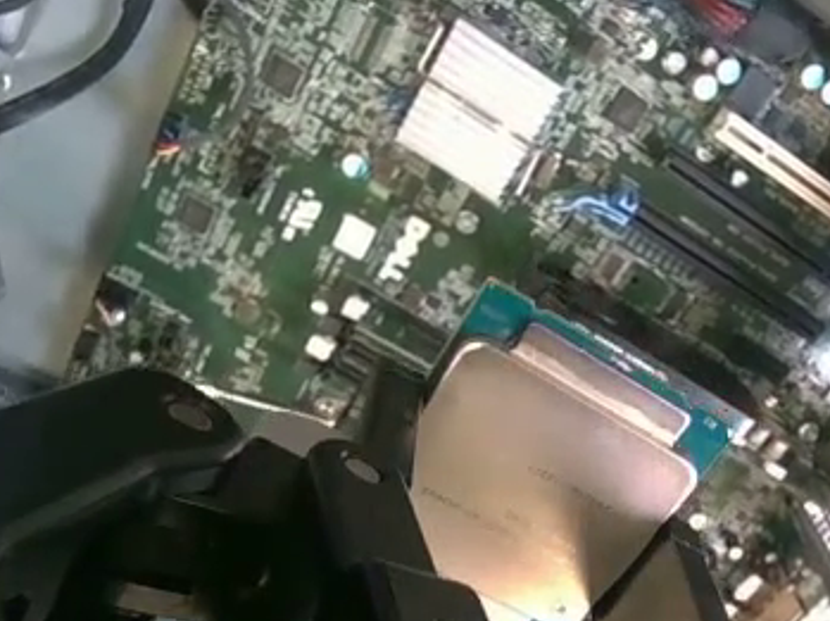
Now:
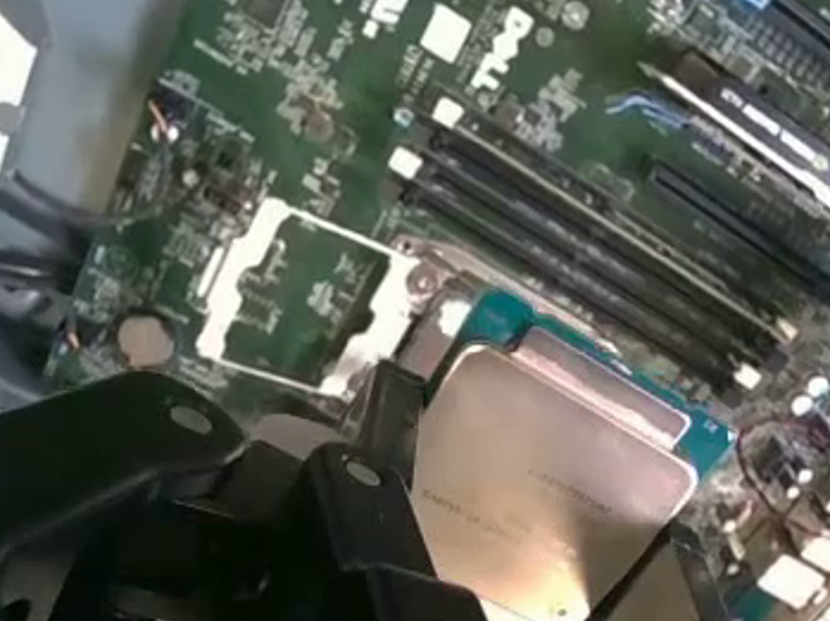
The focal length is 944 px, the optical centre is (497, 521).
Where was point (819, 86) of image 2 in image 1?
[684, 277]
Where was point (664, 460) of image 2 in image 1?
moved
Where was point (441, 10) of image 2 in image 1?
[349, 219]
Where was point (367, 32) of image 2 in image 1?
[285, 236]
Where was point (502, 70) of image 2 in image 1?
[405, 265]
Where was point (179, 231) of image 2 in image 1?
hidden
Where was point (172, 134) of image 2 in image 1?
[119, 319]
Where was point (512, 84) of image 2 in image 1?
[414, 276]
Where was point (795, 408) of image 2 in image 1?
hidden
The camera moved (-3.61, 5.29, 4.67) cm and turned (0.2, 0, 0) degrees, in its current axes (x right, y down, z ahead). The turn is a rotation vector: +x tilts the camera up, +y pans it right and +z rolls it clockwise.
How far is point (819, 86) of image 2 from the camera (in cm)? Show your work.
In image 1: (684, 277)
Lens distortion: small
Without the rotation = (684, 277) rotated by (-0.2, 0, 0) degrees = (684, 281)
Shift in y = 281 - 86 = 195 px
Pixels from centre = 281 - 521 = -240 px
Depth = (focal length × move down - pixels from centre × move ahead) / shift = (944 × 5.29 - (-240) × 4.67) / 195 = (4993.76 - (-1120.8)) / 195 = 6114.56 / 195 = 31.4 cm
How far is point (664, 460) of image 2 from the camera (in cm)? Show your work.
In image 1: it moved, so can't triangulate
Depth ≈ 13.5 cm
